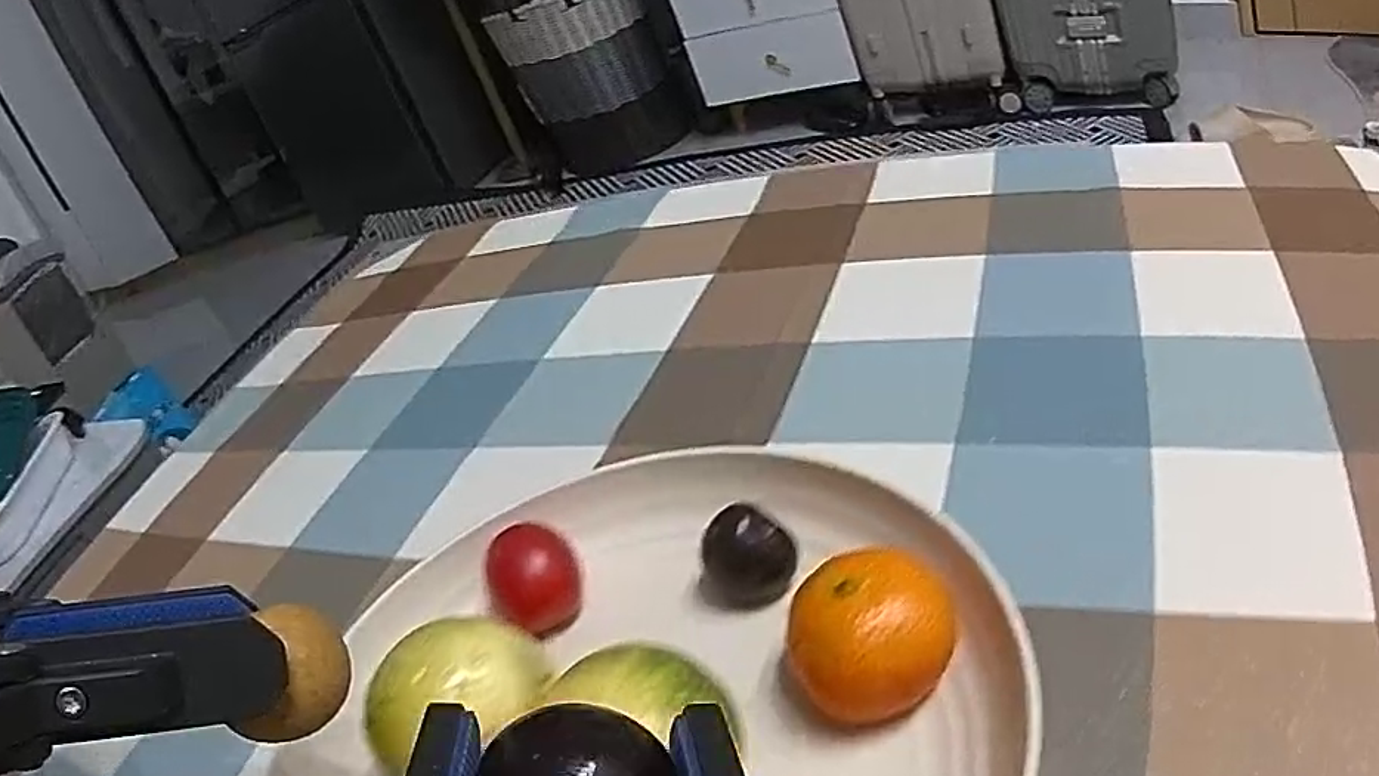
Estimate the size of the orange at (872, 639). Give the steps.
Real size ≈ 4.0 cm
Edges: (872, 549), (872, 723)
Size in pixels = 723 − 549 = 174 px
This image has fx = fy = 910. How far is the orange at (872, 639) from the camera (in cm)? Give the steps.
Distance from the camera = focal length × real size / size in pixels = 910 × 4.0 / 174 = 20.9 cm
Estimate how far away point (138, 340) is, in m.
2.67
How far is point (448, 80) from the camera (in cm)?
206.2
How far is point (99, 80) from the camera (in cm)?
247.0
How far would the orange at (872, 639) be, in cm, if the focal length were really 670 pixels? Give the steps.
Distance from the camera = focal length × real size / size in pixels = 670 × 4.0 / 174 = 15.4 cm
